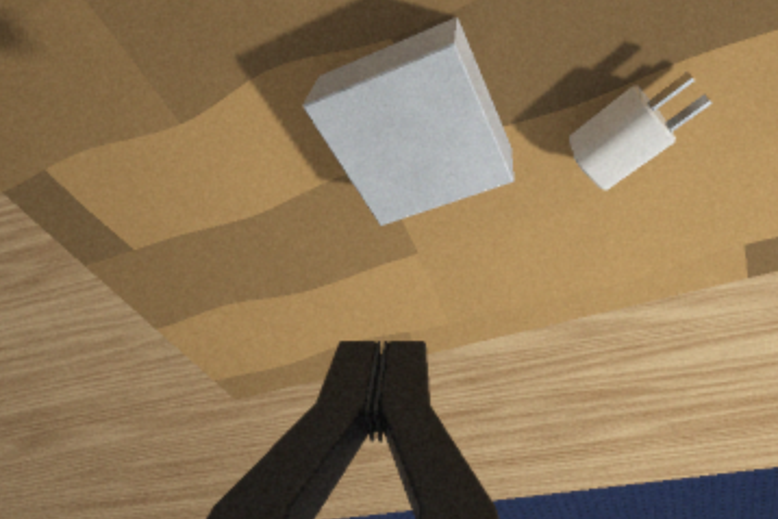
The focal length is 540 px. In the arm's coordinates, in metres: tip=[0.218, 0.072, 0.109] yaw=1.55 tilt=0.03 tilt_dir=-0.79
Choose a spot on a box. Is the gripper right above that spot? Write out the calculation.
Box: at (413, 124)
Going straight down, the gripper lands at: (420, 153)
Offset right in the picture ~ -0.002 m
Offset up in the picture ~ 0.012 m
Picture right, in the arm's axes = (cos(yaw), sin(yaw)) = (cos(1.55), sin(1.55)) = (0.021, 1.000)
Picture up, in the arm's axes = (-sin(yaw), cos(yaw)) = (-1.000, 0.021)
Move = offset right * picture right + offset up * picture up = -0.002 * (0.021, 1.000) + 0.012 * (-1.000, 0.021) = (-0.012, -0.002) m
Goal = tip + move = (0.218, 0.072) + (-0.012, -0.002) = (0.206, 0.070) m
Length of the move = sqrt((-0.012)**2 + (-0.002)**2) = 0.012 m
Lined up (within 0.02 m)? 0.012 < 0.02, so yes
